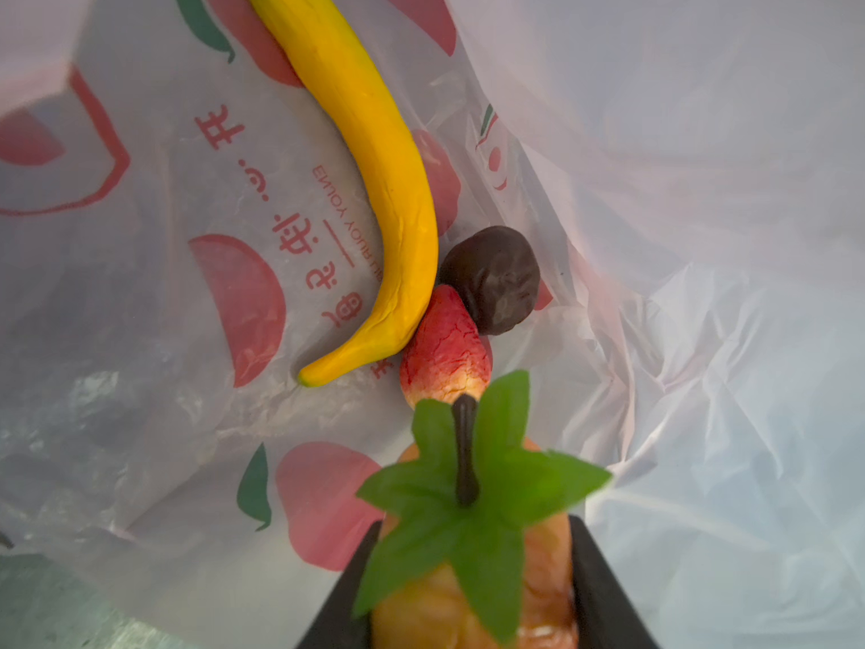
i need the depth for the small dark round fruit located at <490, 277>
21.9 cm from the camera.

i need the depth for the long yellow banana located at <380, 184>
19.6 cm from the camera.

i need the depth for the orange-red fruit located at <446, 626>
6.4 cm from the camera.

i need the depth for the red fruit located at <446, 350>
20.1 cm from the camera.

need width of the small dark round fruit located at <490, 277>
Approximately 5.8 cm.

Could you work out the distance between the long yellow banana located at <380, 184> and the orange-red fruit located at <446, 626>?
That's roughly 17.9 cm.

